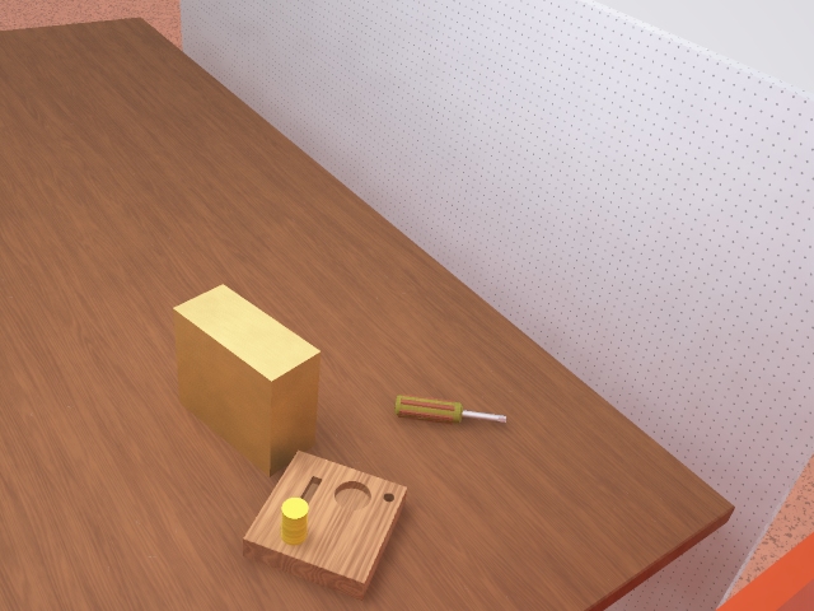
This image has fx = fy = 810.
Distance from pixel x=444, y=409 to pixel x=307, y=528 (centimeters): 23.3 centimeters
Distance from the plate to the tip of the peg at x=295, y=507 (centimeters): 4.0 centimeters
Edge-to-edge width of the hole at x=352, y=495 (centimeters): 3.8 centimeters
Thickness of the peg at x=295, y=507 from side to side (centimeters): 2.4 centimeters
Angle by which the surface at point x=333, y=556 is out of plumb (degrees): 90 degrees
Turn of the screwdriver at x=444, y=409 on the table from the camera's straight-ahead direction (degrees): 90 degrees
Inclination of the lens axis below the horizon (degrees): 37 degrees
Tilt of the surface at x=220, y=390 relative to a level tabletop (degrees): 90 degrees
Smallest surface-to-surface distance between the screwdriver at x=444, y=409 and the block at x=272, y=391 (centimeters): 10.2 centimeters
